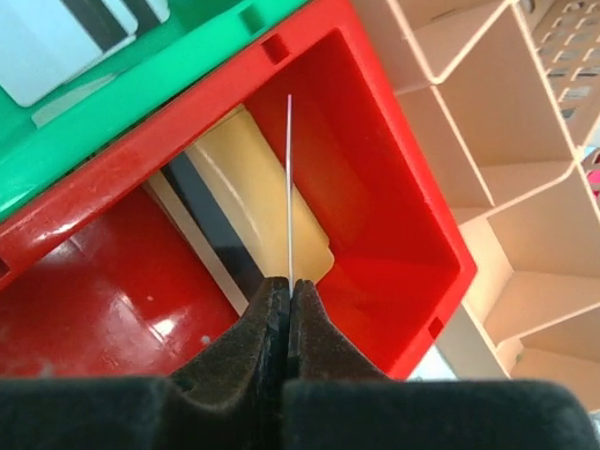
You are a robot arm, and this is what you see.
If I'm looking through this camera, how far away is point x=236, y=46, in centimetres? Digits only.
13
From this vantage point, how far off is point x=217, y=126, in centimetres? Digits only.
20
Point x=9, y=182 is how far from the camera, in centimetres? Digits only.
10
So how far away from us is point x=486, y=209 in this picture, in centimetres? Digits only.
23
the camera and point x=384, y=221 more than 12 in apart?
No.
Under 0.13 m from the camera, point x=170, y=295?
No.
